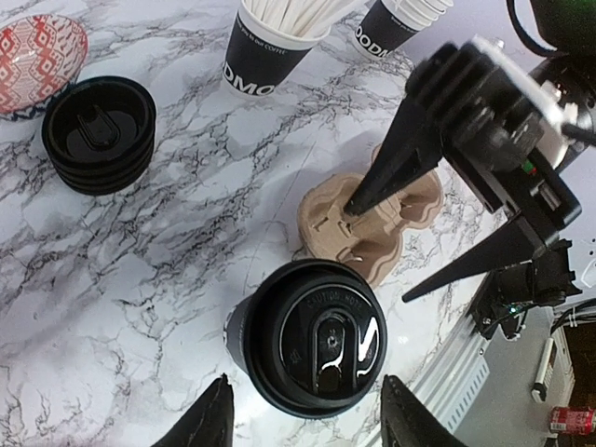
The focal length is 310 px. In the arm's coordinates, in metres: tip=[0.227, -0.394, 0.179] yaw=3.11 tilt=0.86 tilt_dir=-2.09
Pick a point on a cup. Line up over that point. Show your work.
Cup: at (307, 337)
Spot straight below the gripper: (252, 371)
Error right in the picture ≈ 0.024 m
Error up in the picture ≈ 0.017 m
Picture right, in the arm's axes = (cos(yaw), sin(yaw)) = (cos(3.11), sin(3.11)) = (-1.000, 0.032)
Picture up, in the arm's axes = (-sin(yaw), cos(yaw)) = (-0.032, -1.000)
Move = error right × picture right + error up × picture up = 0.024 × (-1.000, 0.032) + 0.017 × (-0.032, -1.000) = (-0.025, -0.016) m
Target = tip + move = (0.227, -0.394) + (-0.025, -0.016) = (0.202, -0.410) m
Length of the move = √((-0.025)² + (-0.016)²) = 0.030 m
Lined up before moving (within 0.02 m)? 0.030 ≥ 0.02, so no
